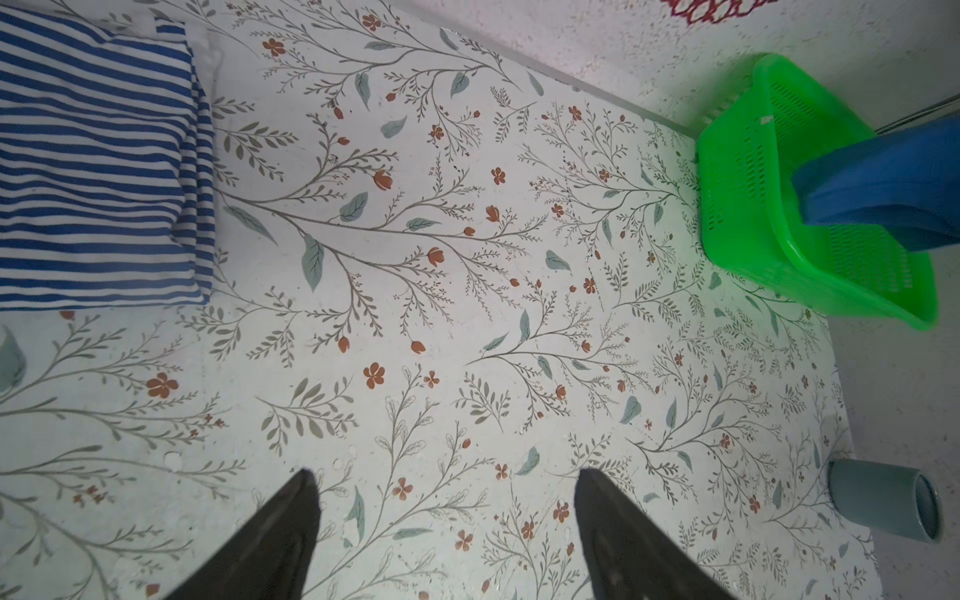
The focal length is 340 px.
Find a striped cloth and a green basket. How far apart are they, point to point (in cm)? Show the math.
Striped cloth: at (105, 109), depth ≈ 20.5 cm
Green basket: at (745, 205), depth ≈ 38.0 cm
Offset across the image ≈ 54.6 cm
Depth offset = 38.0 − 20.5 = 17.5 cm
Total distance = √(offset across the image² + depth offset²) = √(54.6² + 17.5²) = 57.3 cm
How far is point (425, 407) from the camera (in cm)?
26.3
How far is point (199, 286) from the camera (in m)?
0.217
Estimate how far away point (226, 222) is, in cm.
23.5
